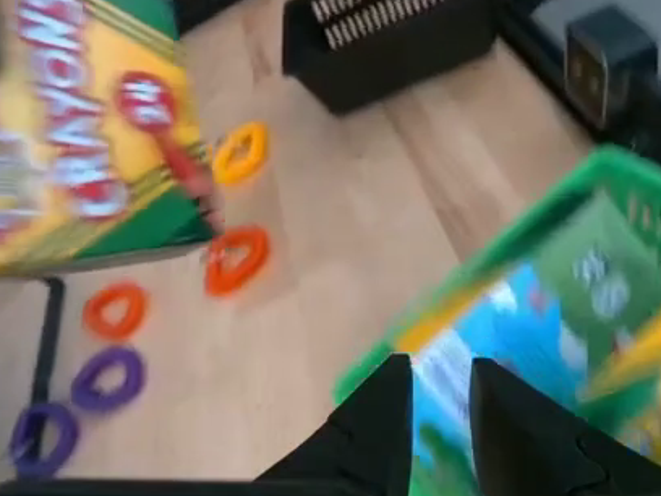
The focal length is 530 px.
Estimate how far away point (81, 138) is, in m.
0.113
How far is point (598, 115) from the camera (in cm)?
28.0
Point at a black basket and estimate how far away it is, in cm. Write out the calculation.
Pixel: (350, 75)
Endpoints: (284, 51), (486, 51)
Size in pixels = 486 - 284 = 202 px
True size ≈ 14.0 cm
Distance = focal length * true size / size in pixels = 530 * 14.0 / 202 = 36.7 cm
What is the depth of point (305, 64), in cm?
35.3
